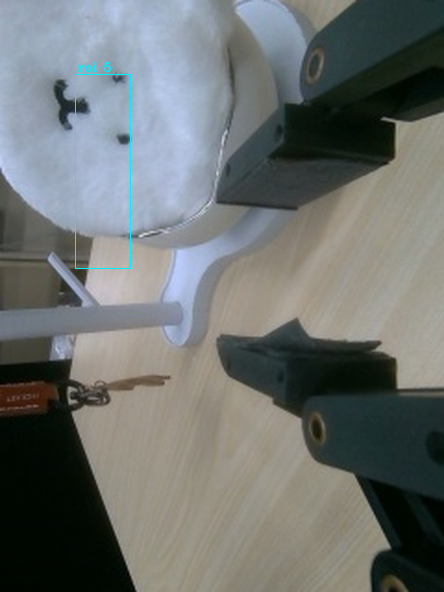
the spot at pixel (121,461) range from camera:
47.6 cm
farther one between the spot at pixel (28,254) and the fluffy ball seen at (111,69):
the spot at pixel (28,254)
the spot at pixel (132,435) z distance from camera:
44.8 cm
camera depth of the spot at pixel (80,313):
28.8 cm
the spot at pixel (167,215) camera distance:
21.6 cm
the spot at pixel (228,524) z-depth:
30.9 cm
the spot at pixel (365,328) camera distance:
21.0 cm
